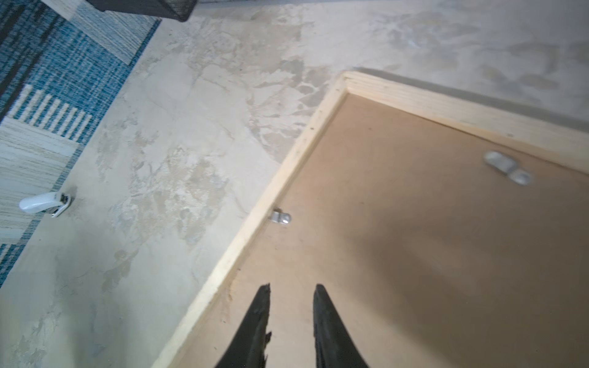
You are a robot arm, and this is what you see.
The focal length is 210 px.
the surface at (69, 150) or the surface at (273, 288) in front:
the surface at (273, 288)
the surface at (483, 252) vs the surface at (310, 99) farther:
the surface at (310, 99)
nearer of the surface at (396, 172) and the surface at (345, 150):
the surface at (396, 172)
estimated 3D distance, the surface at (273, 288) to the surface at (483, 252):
139 millimetres
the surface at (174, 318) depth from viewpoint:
201 millimetres
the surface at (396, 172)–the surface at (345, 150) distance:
43 millimetres
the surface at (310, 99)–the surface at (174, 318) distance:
242 millimetres
